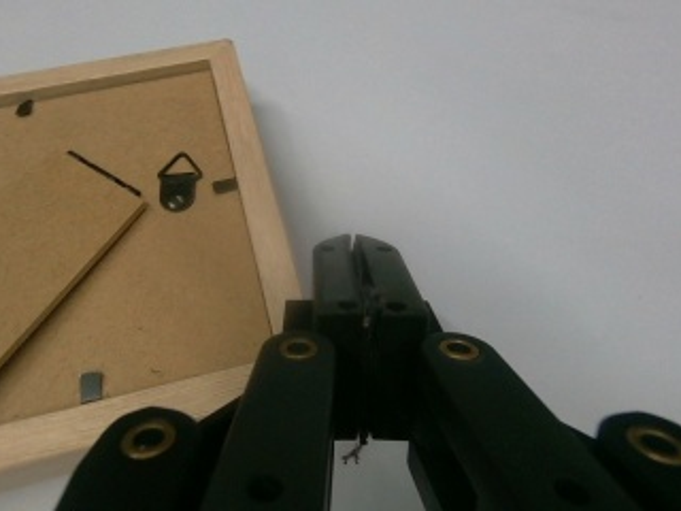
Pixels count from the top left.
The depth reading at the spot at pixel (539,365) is 5.3 inches.
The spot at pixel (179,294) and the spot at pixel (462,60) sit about 6.2 inches from each other.
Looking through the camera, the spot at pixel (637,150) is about 7.0 inches away.
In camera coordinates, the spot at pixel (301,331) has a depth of 2.9 inches.
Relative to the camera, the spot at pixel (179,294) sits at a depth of 4.4 inches.
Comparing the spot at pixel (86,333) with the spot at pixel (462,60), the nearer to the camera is the spot at pixel (86,333).
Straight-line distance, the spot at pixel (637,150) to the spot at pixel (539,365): 3.9 inches.
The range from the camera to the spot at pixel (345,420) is 3.0 inches.
